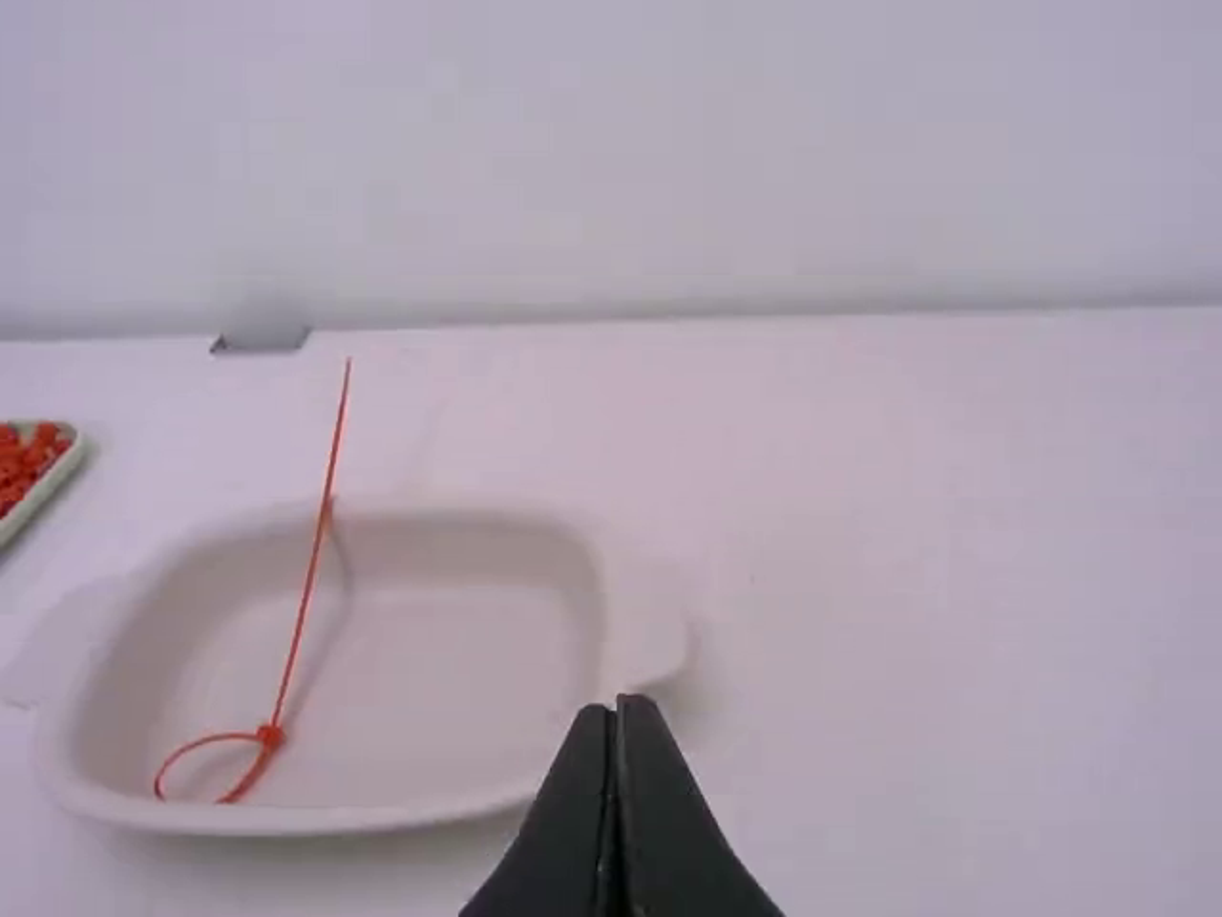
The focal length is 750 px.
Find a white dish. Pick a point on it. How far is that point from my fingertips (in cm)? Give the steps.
Where the fingertips would meet: at (618, 742), depth ≈ 9.5 cm
White dish: at (464, 629), depth ≈ 31.8 cm
Forward = object depth − fingertip depth = 31.8 − 9.5 = 22.3 cm
Right of the fingertips ≈ -6.4 cm
Down from the fingertips ≈ 3.4 cm
Distance = √(forward² + right² + down²) = √(22.3² + (-6.4)² + 3.4²) = 23.4 cm
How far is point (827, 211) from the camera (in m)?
0.532
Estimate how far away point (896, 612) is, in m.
0.326
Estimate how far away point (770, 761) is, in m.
0.270
